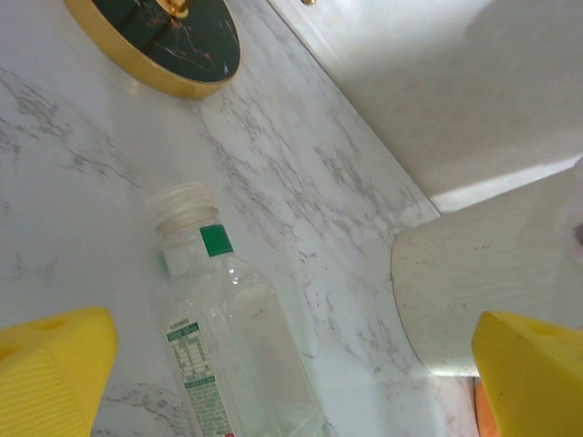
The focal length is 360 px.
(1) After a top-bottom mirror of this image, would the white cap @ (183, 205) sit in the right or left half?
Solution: left
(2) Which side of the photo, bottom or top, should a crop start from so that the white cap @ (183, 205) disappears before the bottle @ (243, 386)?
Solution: top
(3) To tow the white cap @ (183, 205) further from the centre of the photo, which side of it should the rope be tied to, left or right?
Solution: left
